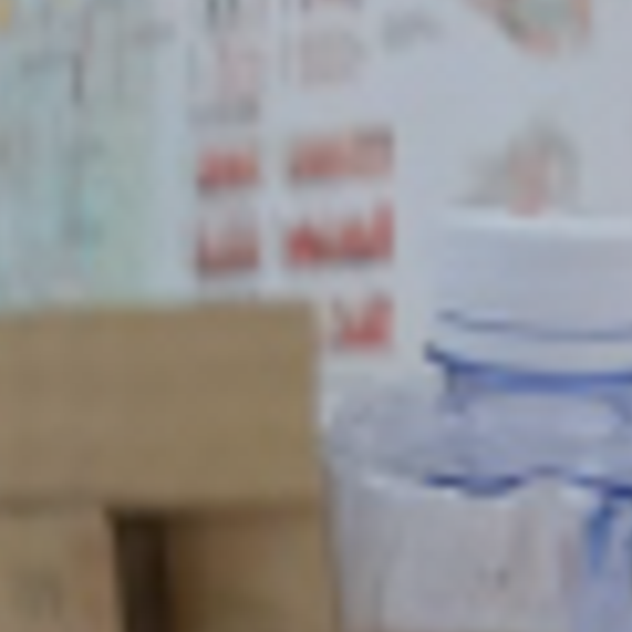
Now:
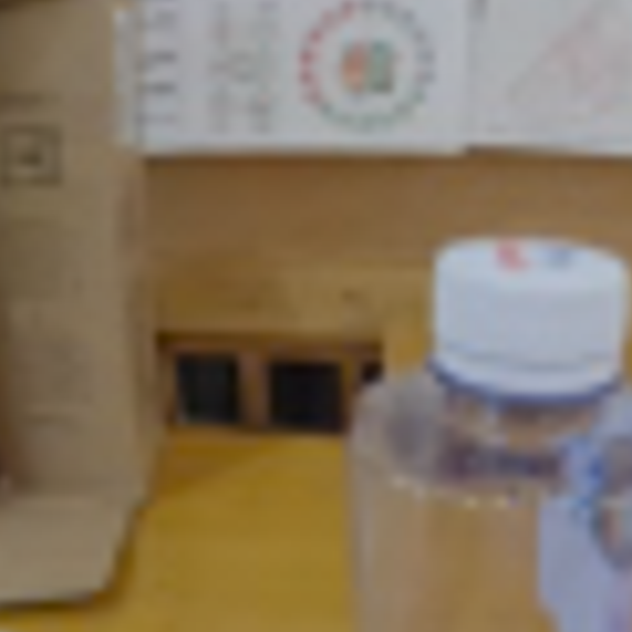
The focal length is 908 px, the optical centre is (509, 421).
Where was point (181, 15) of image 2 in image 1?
[383, 500]
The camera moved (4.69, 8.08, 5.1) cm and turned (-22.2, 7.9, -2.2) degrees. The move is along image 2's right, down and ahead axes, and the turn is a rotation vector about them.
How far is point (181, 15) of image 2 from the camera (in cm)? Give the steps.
In image 1: (383, 500)
Lens distortion: too large to triangulate
Depth ≈ 52.5 cm
